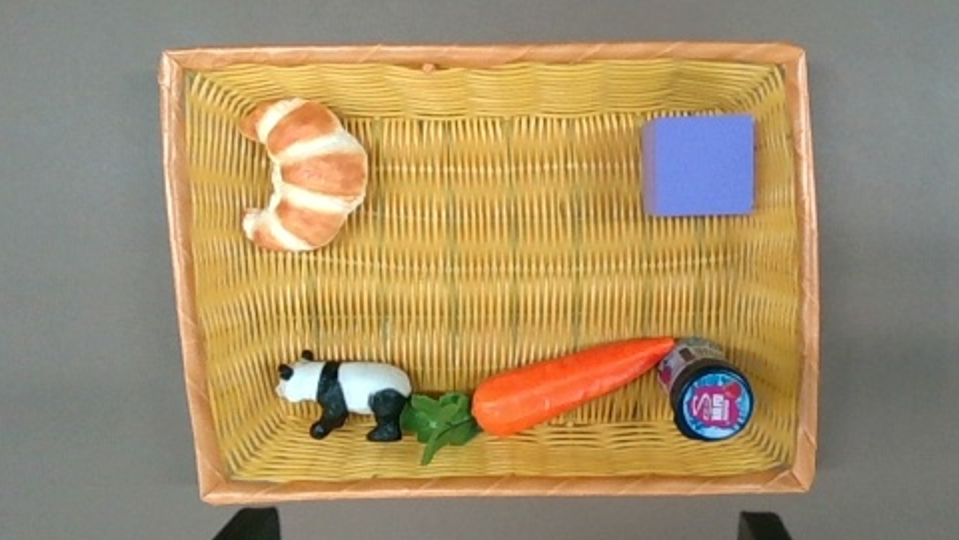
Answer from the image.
<question>Let's figure out how wide the basket at pixel (500, 247) is.</question>
<answer>The width across the basket at pixel (500, 247) works out to 27.9 centimetres.</answer>
<question>What is the true length of the basket at pixel (500, 247), not its size in pixels?</question>
<answer>The true length of the basket at pixel (500, 247), not its pixel size, is 39.7 centimetres.</answer>
<question>How far is the croissant at pixel (318, 157) away from the basket at pixel (500, 247)?</question>
<answer>In the real scene, the croissant at pixel (318, 157) and the basket at pixel (500, 247) are separated by 13.5 centimetres, point to point.</answer>
